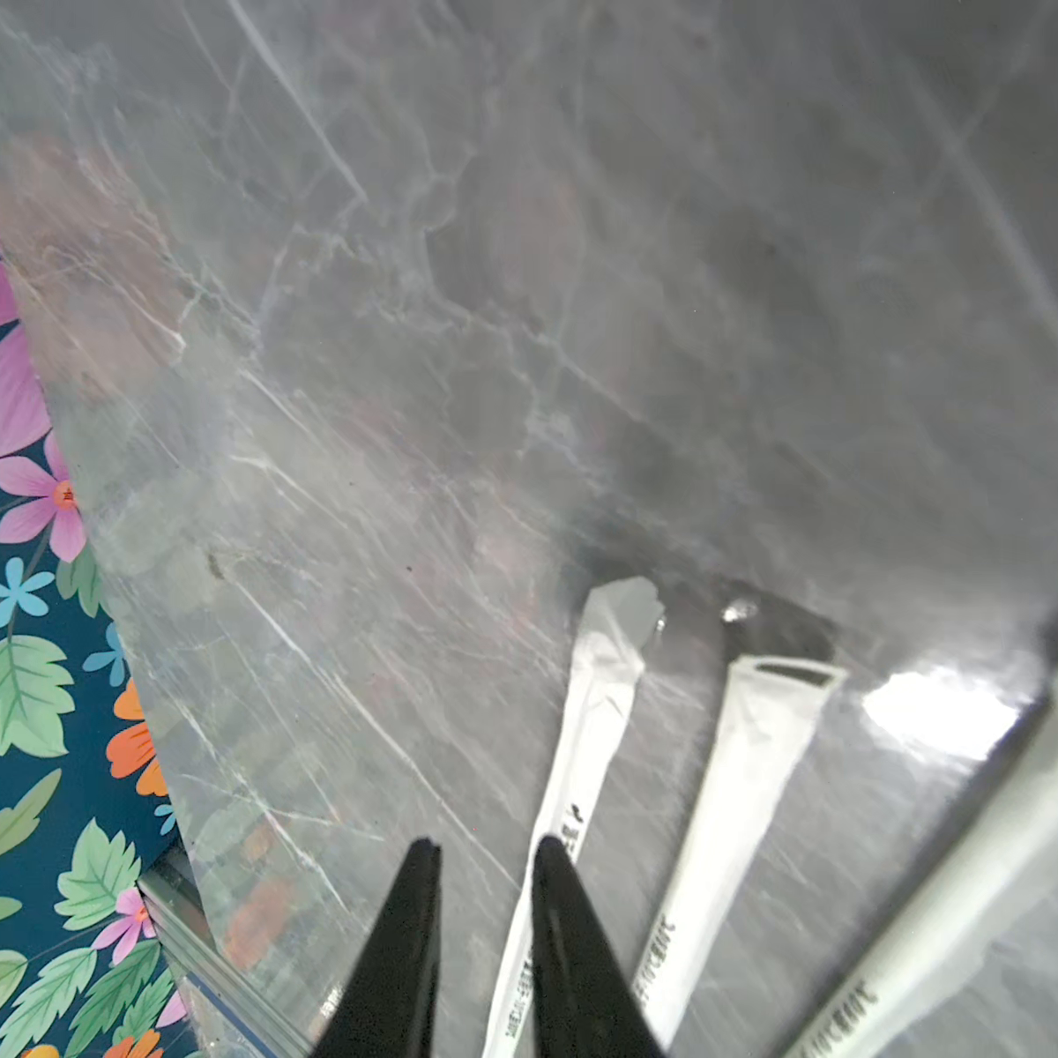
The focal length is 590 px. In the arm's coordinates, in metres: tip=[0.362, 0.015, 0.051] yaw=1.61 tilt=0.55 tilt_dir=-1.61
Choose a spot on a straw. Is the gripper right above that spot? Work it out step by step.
Straw: pixel (592, 733)
Spot straight below the gripper: (580, 729)
Offset right in the image ≈ 0.002 m
Offset up in the image ≈ 0.000 m
Image right, in the arm's axes = (cos(yaw), sin(yaw)) = (cos(1.61), sin(1.61)) = (-0.039, 0.999)
Image up, in the arm's axes = (-sin(yaw), cos(yaw)) = (-0.999, -0.039)
Move = offset right × image right + offset up × image up = 0.002 × (-0.039, 0.999) + 0.000 × (-0.999, -0.039) = (0.000, 0.002) m
Target = tip + move = (0.362, 0.015) + (0.000, 0.002) = (0.362, 0.017) m
Length of the move = √(0.000² + 0.002²) = 0.002 m
Lined up (within 0.02 m)? 0.002 < 0.02, so yes
